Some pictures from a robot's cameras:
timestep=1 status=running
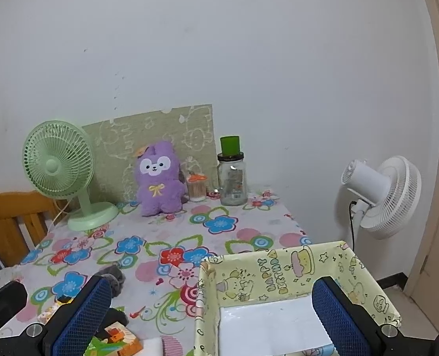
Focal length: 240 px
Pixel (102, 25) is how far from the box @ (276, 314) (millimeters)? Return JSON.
{"result_mm": 895}
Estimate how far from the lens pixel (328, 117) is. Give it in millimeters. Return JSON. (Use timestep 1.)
{"result_mm": 769}
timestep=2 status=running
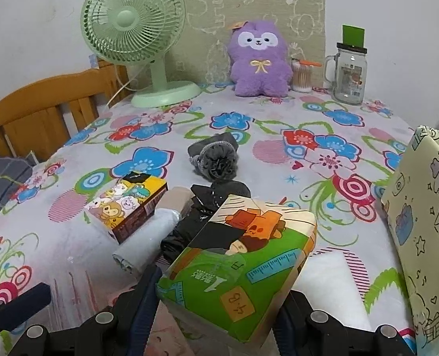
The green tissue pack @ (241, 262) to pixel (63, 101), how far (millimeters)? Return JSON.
{"result_mm": 850}
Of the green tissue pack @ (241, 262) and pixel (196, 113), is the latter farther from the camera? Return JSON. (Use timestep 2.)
{"result": true}
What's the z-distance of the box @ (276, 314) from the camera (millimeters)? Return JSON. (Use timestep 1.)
{"result_mm": 288}
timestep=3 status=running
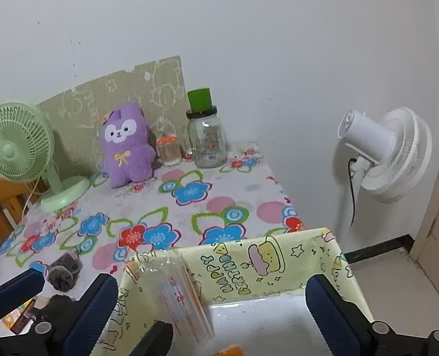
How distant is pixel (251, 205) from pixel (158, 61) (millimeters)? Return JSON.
{"result_mm": 459}
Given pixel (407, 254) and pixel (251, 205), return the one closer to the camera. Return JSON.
{"result": "pixel (251, 205)"}
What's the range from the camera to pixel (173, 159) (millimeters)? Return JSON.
{"result_mm": 646}
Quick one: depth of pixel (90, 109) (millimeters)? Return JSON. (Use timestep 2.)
{"result_mm": 696}
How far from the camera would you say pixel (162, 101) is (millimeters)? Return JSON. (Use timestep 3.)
{"result_mm": 644}
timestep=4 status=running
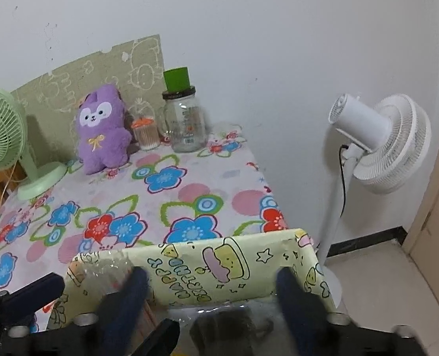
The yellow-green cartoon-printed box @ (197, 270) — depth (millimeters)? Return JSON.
{"result_mm": 184}
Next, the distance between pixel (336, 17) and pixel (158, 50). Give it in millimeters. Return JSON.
{"result_mm": 496}
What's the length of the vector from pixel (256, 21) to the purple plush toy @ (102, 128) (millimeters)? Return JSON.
{"result_mm": 465}
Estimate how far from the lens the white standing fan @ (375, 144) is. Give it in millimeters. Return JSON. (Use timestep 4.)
{"result_mm": 524}
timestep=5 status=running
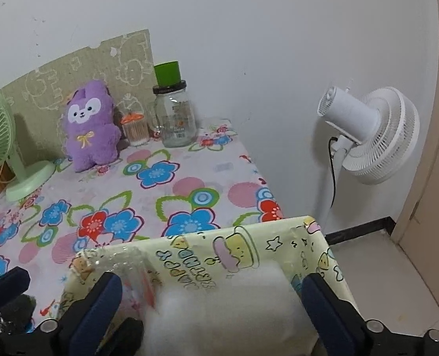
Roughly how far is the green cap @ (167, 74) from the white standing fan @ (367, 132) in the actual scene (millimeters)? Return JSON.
{"result_mm": 497}
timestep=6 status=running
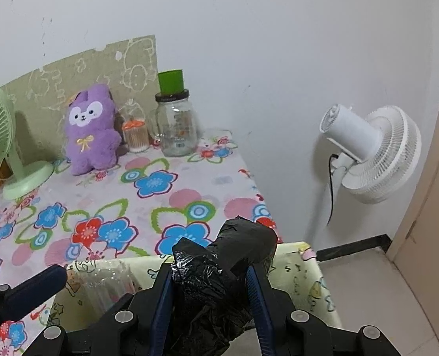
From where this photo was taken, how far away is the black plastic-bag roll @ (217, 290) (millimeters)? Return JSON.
{"result_mm": 103}
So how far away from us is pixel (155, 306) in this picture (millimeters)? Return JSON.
{"result_mm": 78}
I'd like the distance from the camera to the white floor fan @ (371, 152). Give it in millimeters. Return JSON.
{"result_mm": 537}
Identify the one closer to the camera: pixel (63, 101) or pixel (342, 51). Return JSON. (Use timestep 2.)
{"result": "pixel (342, 51)"}
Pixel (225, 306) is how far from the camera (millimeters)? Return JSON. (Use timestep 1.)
{"result_mm": 301}
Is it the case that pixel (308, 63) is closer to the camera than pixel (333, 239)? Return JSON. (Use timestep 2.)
{"result": false}
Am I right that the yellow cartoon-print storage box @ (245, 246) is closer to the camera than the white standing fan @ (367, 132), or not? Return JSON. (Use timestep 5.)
{"result": true}
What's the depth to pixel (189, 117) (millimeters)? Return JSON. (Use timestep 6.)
{"result_mm": 503}
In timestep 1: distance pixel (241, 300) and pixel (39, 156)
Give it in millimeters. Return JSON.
{"result_mm": 572}
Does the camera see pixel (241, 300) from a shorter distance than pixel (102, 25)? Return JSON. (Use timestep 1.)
{"result": true}
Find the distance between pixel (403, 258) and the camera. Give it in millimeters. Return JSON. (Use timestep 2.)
{"result_mm": 146}
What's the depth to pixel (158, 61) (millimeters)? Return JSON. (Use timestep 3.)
{"result_mm": 592}
